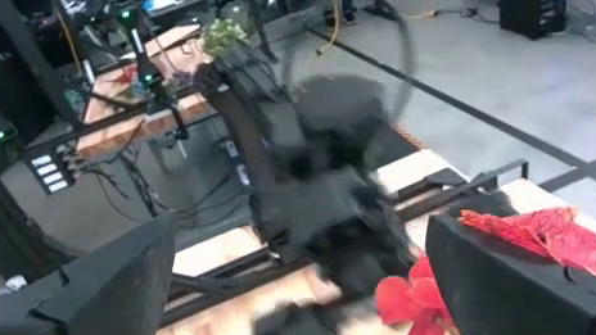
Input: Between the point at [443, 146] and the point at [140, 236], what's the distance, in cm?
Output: ~253.3 centimeters
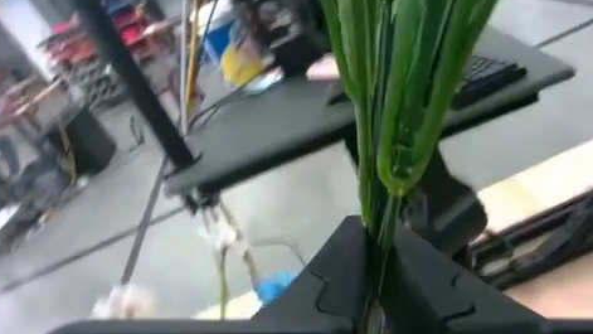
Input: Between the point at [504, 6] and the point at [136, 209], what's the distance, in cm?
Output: ~350.0 centimeters
